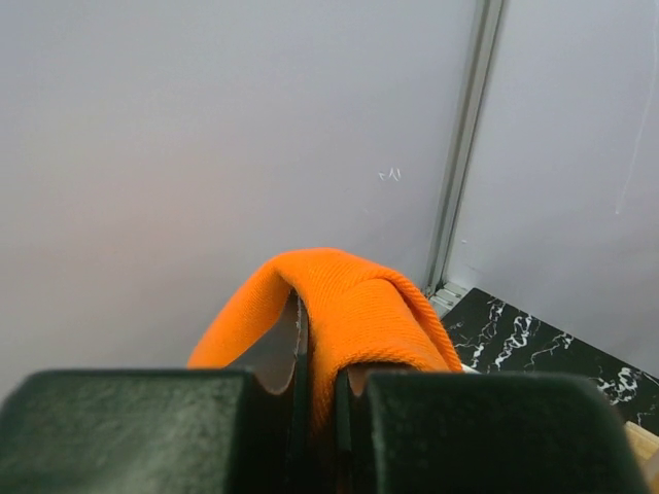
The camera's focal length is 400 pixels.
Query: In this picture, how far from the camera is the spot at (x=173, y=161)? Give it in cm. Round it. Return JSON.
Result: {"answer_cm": 32}
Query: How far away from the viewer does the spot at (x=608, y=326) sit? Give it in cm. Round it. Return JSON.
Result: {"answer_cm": 62}
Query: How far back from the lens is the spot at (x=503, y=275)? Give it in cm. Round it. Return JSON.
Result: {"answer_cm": 72}
